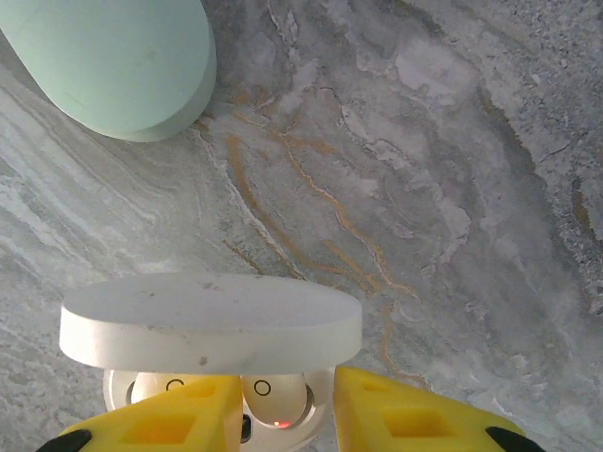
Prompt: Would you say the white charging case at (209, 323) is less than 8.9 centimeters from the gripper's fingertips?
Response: Yes

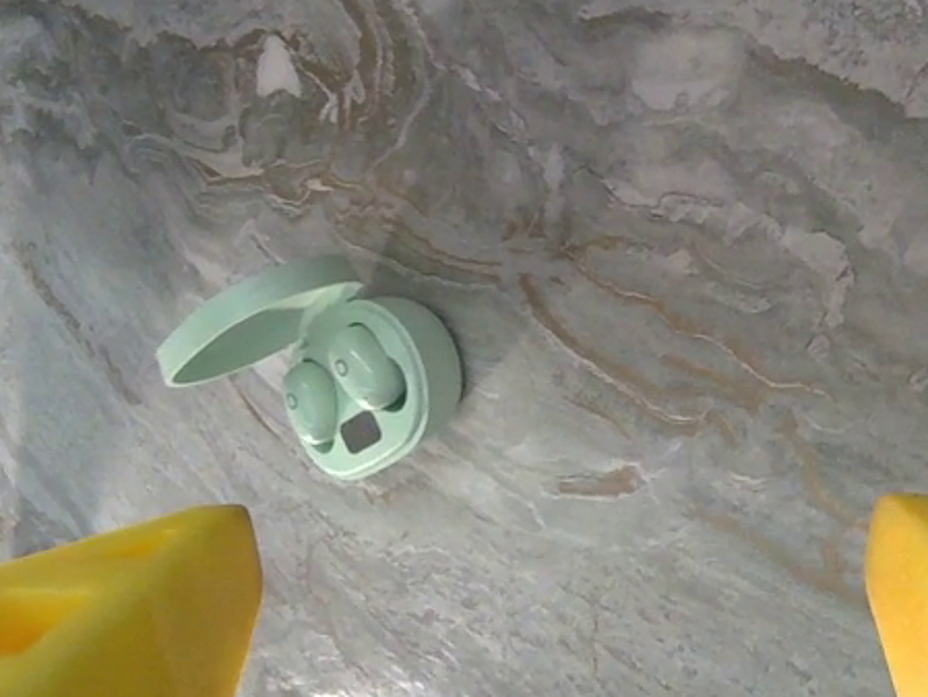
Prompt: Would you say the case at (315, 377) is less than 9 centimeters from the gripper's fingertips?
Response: No

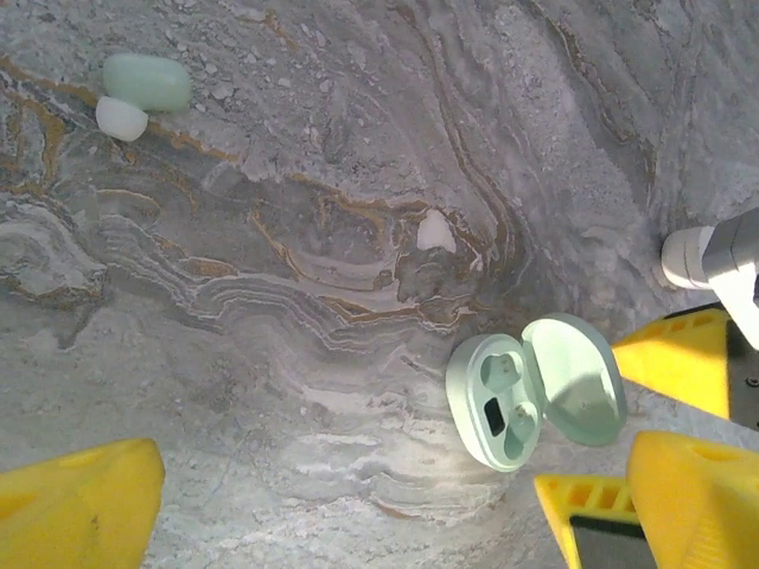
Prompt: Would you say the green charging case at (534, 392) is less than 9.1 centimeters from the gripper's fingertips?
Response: No

